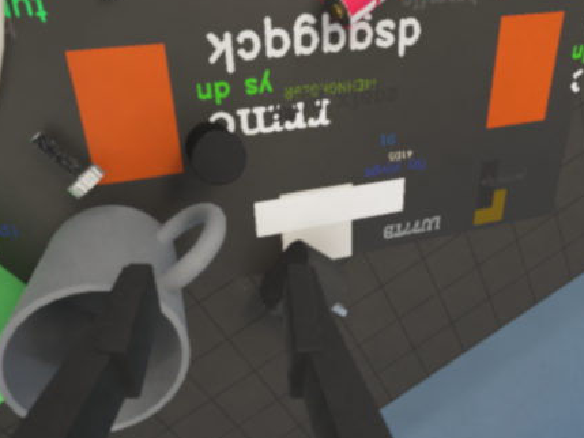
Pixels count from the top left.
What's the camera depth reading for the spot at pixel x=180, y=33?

19.3 centimetres

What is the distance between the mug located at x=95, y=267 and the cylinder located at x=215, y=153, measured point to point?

7.6 centimetres

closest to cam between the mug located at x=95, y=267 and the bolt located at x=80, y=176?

the mug

